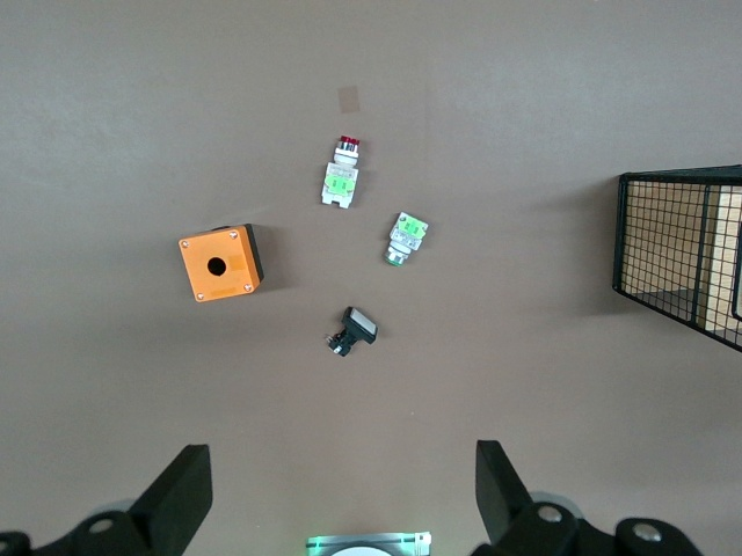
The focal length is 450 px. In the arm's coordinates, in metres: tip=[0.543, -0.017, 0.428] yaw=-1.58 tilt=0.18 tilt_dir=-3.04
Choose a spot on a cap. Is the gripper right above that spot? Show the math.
Cap: at (408, 235)
Spot straight below the gripper: (359, 243)
Error right in the picture ≈ 0.061 m
Error up in the picture ≈ 0.013 m
Picture right, in the arm's axes = (cos(yaw), sin(yaw)) = (cos(-1.58), sin(-1.58)) = (-0.009, -1.000)
Picture up, in the arm's axes = (-sin(yaw), cos(yaw)) = (1.000, -0.009)
Move = error right * picture right + error up * picture up = 0.061 * (-0.009, -1.000) + 0.013 * (1.000, -0.009) = (0.012, -0.061) m
New position = tip + move = (0.543, -0.017) + (0.012, -0.061) = (0.555, -0.078) m
Length of the move = sqrt(0.012^2 + (-0.061)^2) = 0.062 m
Lined up (within 0.02 m)? 0.062 >= 0.02, so no
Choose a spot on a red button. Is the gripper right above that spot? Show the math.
Red button: at (340, 175)
Spot straight below the gripper: (359, 243)
Error right in the picture ≈ -0.020 m
Error up in the picture ≈ 0.087 m
Picture right, in the arm's axes = (cos(yaw), sin(yaw)) = (cos(-1.58), sin(-1.58)) = (-0.009, -1.000)
Picture up, in the arm's axes = (-sin(yaw), cos(yaw)) = (1.000, -0.009)
Move = error right * picture right + error up * picture up = -0.020 * (-0.009, -1.000) + 0.087 * (1.000, -0.009) = (0.087, 0.019) m
New position = tip + move = (0.543, -0.017) + (0.087, 0.019) = (0.630, 0.002) m
Length of the move = sqrt(0.087^2 + 0.019^2) = 0.089 m
Lined up (within 0.02 m)? 0.089 >= 0.02, so no
